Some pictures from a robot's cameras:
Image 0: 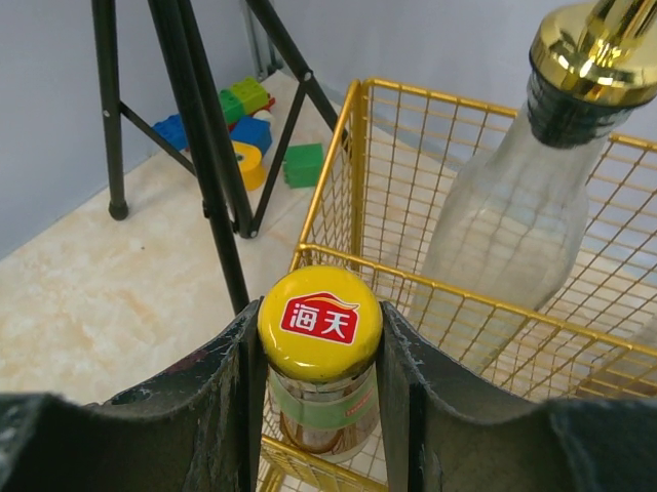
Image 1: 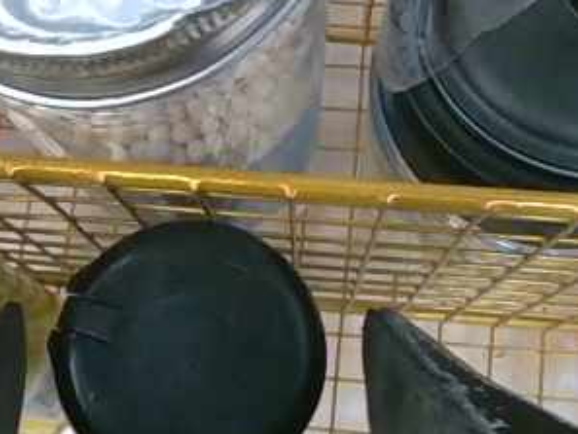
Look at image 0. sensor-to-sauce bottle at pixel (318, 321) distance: 118 mm.
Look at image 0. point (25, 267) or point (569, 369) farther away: Point (25, 267).
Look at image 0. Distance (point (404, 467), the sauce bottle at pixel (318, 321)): 44 mm.
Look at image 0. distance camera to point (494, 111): 192 mm.
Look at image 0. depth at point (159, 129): 467 mm.
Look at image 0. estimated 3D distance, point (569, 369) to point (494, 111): 260 mm.
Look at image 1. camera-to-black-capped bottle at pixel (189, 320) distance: 126 mm.
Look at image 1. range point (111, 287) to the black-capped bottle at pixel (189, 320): 13 mm.
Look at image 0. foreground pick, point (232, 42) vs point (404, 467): Point (404, 467).
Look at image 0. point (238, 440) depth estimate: 86 mm.
